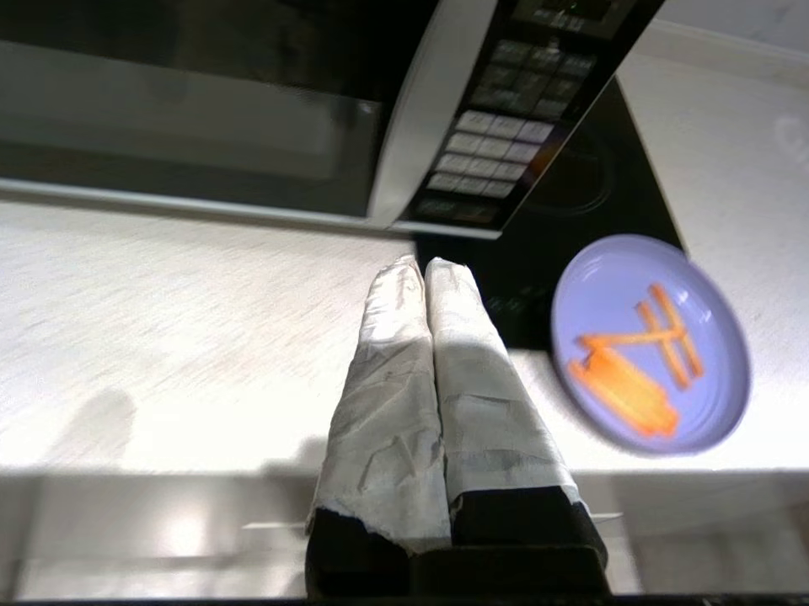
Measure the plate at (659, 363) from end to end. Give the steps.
Real size ≈ 19.9 cm
Edge pixels: (578, 254), (718, 441)
Size in the image = √((718 - 578)² + (441 - 254)²) = 234 px
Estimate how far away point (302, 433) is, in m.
0.391
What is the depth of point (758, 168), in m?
0.713
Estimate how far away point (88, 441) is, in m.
0.354
